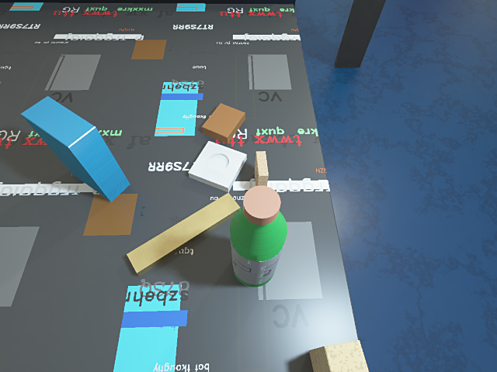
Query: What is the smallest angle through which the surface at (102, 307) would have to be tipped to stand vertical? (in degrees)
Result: 90
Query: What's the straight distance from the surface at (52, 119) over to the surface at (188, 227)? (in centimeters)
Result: 20.4
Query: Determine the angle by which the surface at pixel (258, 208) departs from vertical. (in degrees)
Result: 90
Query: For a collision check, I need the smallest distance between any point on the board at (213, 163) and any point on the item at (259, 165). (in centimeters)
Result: 2.2
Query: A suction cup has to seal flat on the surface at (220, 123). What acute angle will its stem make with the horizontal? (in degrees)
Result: 90
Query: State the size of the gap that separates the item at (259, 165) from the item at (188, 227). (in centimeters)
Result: 3.4
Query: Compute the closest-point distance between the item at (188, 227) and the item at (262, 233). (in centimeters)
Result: 4.6
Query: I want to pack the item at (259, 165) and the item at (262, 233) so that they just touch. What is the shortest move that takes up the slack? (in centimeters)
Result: 7.5
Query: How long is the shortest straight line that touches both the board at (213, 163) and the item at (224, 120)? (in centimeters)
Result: 1.5
